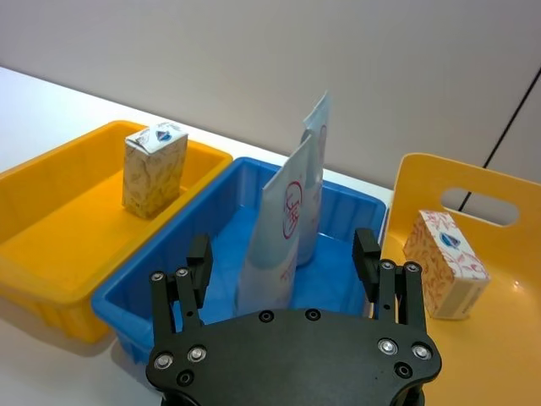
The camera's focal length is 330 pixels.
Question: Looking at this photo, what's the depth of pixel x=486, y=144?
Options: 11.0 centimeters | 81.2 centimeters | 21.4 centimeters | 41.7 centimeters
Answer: 41.7 centimeters

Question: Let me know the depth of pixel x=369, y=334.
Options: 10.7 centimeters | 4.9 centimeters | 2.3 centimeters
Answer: 10.7 centimeters

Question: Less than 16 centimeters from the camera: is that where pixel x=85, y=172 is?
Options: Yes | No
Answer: No

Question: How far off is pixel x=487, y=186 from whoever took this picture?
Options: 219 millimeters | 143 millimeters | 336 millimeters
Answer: 336 millimeters

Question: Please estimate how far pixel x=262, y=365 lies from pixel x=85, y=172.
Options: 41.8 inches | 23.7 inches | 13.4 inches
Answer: 13.4 inches

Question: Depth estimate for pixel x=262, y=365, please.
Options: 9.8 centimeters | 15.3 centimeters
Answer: 9.8 centimeters

